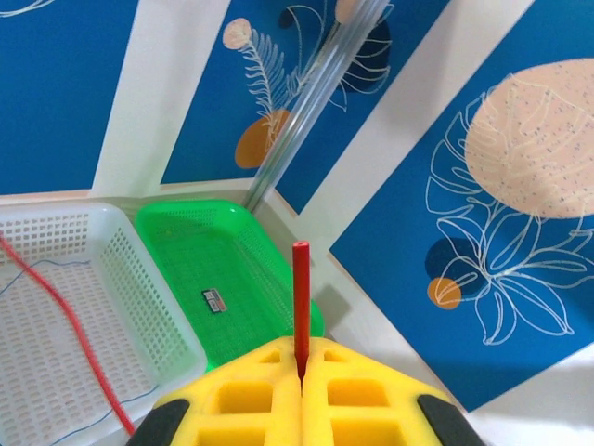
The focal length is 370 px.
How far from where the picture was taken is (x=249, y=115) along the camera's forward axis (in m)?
0.71

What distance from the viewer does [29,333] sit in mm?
515

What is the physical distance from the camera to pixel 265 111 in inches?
29.00

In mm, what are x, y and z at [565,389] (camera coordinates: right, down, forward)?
(429, 267, 578)

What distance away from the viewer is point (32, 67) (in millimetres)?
420

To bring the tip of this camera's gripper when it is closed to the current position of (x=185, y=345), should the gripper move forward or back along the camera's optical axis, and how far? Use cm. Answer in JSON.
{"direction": "forward", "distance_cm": 43.5}

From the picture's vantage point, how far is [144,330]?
57.7 centimetres

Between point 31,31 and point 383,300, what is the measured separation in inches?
27.60

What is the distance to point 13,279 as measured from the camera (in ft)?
1.82

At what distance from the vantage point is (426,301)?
2.304ft

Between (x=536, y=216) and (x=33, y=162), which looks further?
(x=536, y=216)

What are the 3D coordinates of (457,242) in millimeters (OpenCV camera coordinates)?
(286, 35, 652)

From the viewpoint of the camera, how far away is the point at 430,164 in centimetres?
66.3

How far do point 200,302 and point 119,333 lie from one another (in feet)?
0.52

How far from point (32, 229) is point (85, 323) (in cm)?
16.6

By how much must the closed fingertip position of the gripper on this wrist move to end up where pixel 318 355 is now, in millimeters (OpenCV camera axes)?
(3, -5, -13)

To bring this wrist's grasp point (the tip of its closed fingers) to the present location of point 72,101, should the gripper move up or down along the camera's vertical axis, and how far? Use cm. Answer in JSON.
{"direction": "up", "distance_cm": 19.4}

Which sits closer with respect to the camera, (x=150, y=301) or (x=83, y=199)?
(x=150, y=301)

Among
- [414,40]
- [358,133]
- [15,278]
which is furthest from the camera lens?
[358,133]

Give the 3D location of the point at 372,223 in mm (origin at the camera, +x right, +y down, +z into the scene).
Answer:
(154, 2, 752)

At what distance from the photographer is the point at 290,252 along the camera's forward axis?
902 mm

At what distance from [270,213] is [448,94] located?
0.49 m

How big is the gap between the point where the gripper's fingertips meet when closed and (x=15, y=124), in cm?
53.1

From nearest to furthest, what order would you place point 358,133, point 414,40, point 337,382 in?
point 337,382, point 414,40, point 358,133

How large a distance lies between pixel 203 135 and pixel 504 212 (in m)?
0.54

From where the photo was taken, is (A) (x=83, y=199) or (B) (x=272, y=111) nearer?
(A) (x=83, y=199)

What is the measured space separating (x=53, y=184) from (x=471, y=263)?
698 millimetres
